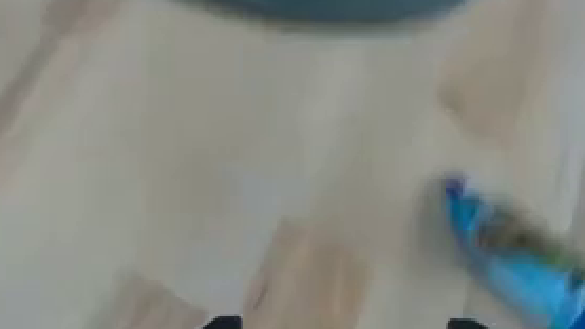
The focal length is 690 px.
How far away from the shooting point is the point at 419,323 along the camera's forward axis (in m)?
0.266

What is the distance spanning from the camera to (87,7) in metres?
0.252

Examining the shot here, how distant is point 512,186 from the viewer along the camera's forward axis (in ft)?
1.050

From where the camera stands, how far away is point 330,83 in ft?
0.959

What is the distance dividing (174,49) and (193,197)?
0.059 metres

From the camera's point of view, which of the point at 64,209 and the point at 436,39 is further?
the point at 436,39

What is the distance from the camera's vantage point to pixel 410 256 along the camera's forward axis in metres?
0.277

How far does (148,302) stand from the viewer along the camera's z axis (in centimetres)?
22.0

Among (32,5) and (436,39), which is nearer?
(32,5)

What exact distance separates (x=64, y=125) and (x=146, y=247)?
0.050 metres

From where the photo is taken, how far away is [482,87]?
13.26 inches

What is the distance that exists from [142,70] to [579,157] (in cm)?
22.6

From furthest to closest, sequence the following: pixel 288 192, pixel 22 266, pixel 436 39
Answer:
pixel 436 39 → pixel 288 192 → pixel 22 266

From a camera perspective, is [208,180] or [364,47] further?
[364,47]

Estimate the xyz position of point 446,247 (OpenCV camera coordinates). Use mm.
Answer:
(65, 36, 287)

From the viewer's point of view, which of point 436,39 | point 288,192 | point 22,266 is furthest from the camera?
point 436,39

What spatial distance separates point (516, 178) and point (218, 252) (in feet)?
0.519

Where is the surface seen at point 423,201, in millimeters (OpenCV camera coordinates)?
(55, 16, 292)

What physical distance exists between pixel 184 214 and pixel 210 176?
18 mm

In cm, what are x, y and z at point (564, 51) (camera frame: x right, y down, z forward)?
(14.8, -6.1, 38.0)

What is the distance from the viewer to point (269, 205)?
25.5 centimetres

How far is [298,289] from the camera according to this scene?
248mm

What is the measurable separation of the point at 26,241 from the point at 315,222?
10.5 centimetres
